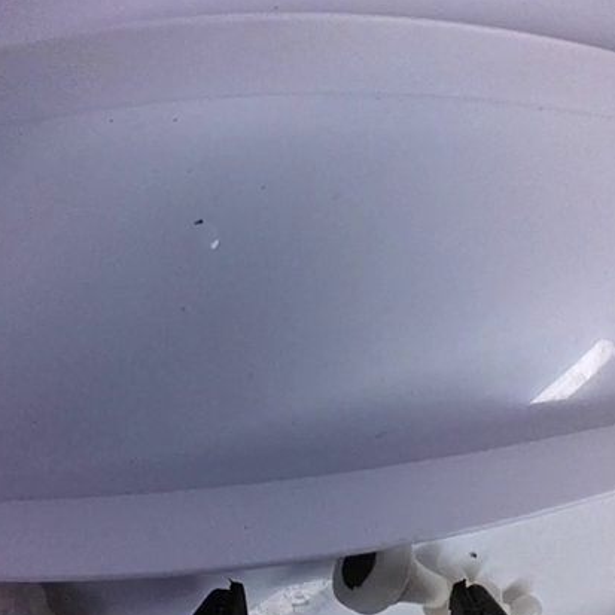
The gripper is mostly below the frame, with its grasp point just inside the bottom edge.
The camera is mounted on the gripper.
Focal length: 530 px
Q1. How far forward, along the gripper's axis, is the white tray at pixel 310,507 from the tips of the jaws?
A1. 9 millimetres

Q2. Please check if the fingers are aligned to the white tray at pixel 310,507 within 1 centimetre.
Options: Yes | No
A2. No

